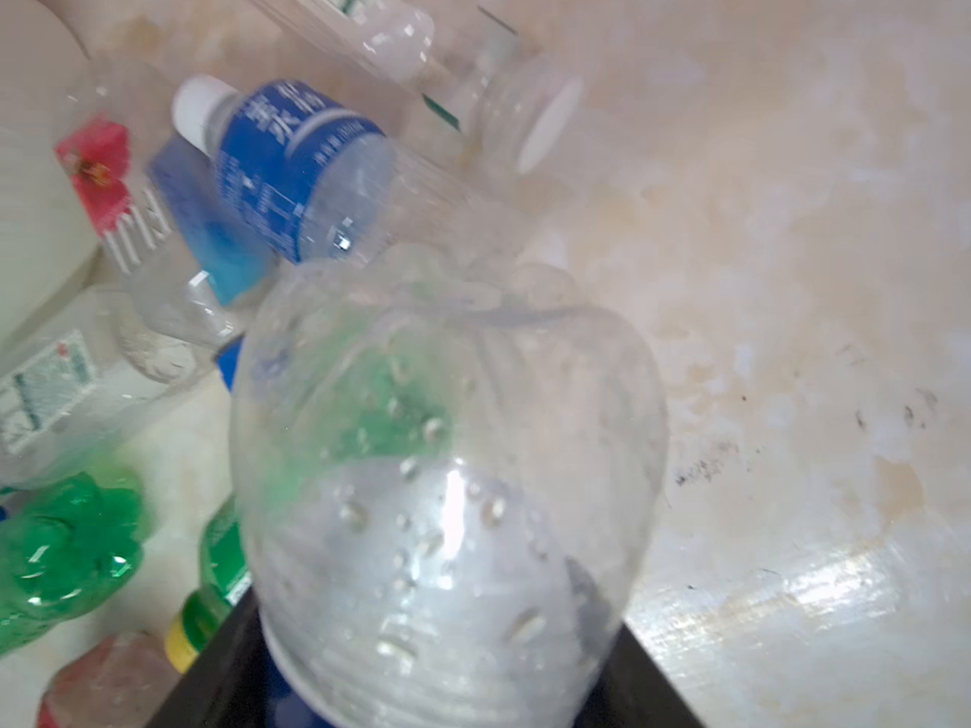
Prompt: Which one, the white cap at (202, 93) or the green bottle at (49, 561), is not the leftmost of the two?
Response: the white cap

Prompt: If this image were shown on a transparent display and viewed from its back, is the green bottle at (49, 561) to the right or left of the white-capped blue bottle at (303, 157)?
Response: right

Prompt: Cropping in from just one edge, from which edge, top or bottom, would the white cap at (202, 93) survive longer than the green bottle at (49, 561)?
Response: bottom

